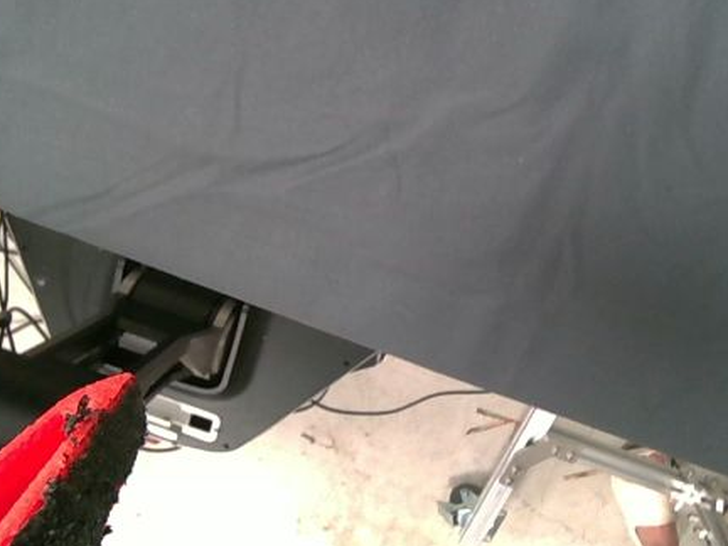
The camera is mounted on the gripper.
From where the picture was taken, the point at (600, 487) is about 136.9 centimetres away.
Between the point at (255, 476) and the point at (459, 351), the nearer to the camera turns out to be the point at (459, 351).
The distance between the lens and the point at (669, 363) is 30.9 centimetres.
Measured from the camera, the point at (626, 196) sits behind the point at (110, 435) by 19.2 centimetres.
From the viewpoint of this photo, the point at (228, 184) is 29.7 centimetres away.
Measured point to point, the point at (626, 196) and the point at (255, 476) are 127.7 centimetres apart.
